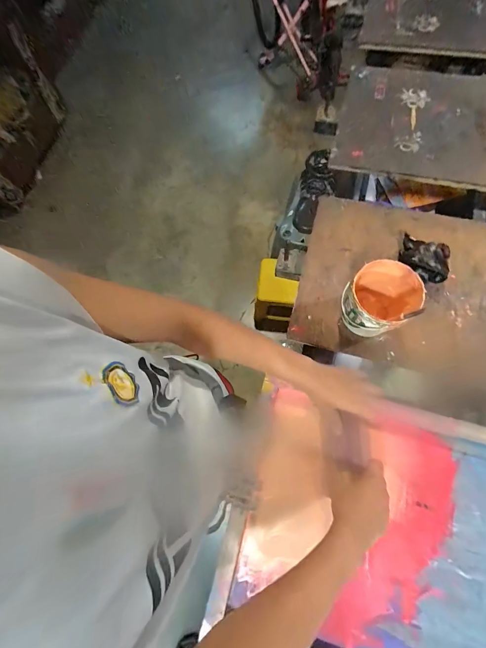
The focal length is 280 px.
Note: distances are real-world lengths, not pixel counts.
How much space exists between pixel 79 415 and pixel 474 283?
0.800 metres

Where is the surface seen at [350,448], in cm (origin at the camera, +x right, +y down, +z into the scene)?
(18.4, 21.2, 48.2)

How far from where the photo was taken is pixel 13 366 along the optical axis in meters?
0.186

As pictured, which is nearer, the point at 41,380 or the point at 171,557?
the point at 41,380

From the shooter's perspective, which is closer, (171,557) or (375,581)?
(171,557)

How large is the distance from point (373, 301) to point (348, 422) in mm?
286

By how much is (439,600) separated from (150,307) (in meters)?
0.667

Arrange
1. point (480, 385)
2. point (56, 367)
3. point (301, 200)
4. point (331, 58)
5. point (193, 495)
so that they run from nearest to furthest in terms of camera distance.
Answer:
point (56, 367) < point (193, 495) < point (480, 385) < point (301, 200) < point (331, 58)

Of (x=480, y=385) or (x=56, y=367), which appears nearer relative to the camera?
(x=56, y=367)

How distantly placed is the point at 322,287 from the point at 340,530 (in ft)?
1.549

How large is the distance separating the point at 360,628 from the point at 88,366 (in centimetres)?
61.6

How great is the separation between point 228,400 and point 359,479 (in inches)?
10.03

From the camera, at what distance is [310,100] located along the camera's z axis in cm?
225.5

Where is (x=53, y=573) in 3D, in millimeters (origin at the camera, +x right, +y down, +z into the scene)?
(-117, 154, 175)

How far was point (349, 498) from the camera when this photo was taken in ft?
1.451

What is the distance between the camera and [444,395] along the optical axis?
59.7 centimetres

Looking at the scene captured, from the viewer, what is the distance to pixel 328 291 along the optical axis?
26.10 inches

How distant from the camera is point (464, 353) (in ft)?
1.990

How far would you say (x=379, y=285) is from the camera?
595 millimetres

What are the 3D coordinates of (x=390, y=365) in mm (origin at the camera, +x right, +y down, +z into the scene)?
(318, 90, 609)

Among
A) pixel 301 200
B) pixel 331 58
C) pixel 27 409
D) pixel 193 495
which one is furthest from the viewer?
pixel 331 58

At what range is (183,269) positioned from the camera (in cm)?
184.9

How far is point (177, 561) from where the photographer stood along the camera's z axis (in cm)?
29.3
